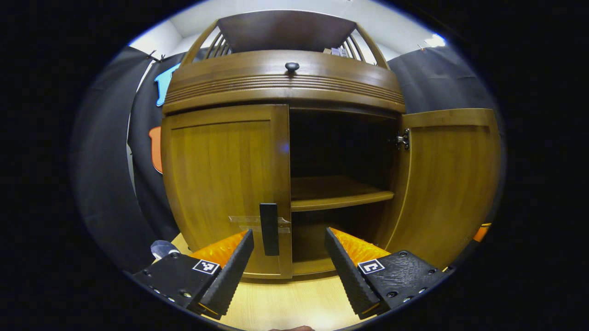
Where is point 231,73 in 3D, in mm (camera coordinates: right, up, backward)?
(-115, 193, -201)

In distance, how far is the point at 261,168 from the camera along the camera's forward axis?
0.253 m

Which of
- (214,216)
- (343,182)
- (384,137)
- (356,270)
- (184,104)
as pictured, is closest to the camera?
(356,270)

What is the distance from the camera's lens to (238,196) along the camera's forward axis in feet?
0.846

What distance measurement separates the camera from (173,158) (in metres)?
0.215

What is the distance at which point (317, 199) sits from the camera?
0.987 ft

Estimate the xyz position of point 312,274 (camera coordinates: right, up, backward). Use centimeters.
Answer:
(5.5, -37.0, -32.9)

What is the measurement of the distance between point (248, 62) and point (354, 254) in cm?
34.8

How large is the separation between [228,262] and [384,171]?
39.0 centimetres

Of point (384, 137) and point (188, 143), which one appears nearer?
point (188, 143)

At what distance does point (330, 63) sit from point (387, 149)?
0.269m

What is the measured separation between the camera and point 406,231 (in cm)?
24.4

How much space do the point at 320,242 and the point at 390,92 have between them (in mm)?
577

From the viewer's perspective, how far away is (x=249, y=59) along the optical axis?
201 millimetres

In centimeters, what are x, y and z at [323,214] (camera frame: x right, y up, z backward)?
(13.8, -25.5, -63.8)

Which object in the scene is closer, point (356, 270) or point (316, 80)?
point (356, 270)

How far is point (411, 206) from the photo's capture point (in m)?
0.242

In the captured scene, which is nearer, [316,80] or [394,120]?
[316,80]

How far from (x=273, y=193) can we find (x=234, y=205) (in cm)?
8.3

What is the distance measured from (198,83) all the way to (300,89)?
0.647 ft

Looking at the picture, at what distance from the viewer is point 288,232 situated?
0.923ft

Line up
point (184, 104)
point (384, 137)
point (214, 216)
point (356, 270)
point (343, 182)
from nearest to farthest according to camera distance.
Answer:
1. point (356, 270)
2. point (184, 104)
3. point (214, 216)
4. point (384, 137)
5. point (343, 182)

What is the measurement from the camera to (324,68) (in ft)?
0.727
